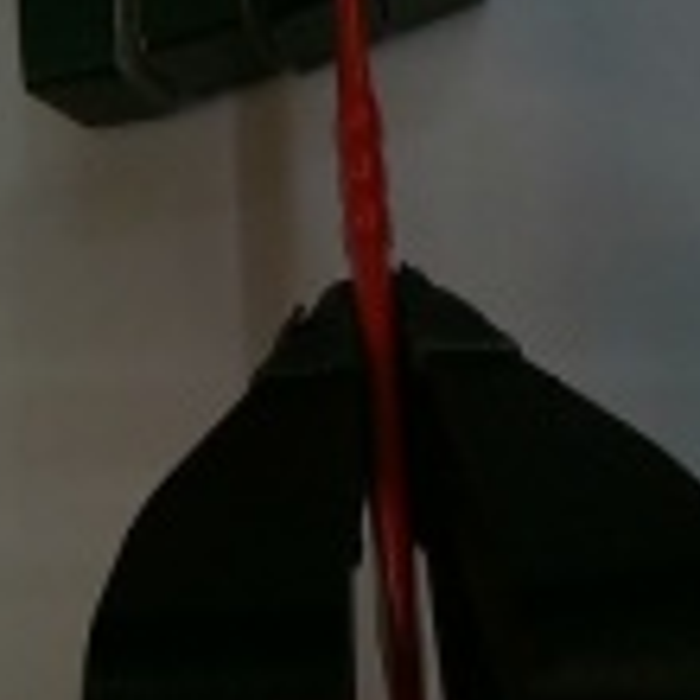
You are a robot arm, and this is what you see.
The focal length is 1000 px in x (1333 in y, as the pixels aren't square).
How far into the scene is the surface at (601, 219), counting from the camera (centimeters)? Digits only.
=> 20.6
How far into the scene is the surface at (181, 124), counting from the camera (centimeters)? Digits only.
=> 21.6
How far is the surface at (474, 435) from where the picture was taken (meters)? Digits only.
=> 0.096
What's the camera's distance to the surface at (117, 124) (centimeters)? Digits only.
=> 21.4
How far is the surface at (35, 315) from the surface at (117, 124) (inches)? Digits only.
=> 1.4
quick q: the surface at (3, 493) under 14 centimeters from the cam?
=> No.
